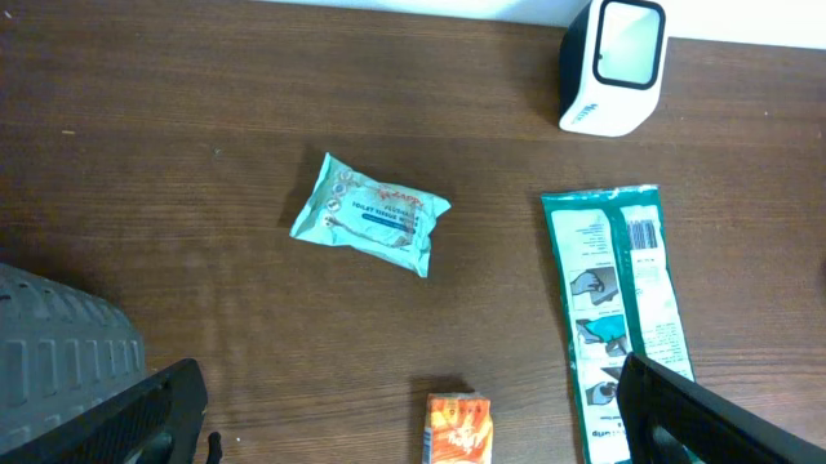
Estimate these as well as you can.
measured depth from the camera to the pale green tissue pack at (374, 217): 369 mm.
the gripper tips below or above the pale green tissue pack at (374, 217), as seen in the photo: Below.
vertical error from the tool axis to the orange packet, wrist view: Down 233 mm.
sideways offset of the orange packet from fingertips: Right 37 mm.
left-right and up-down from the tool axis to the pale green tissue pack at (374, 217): Left 35 mm / down 78 mm.
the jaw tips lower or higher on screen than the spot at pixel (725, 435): Higher.
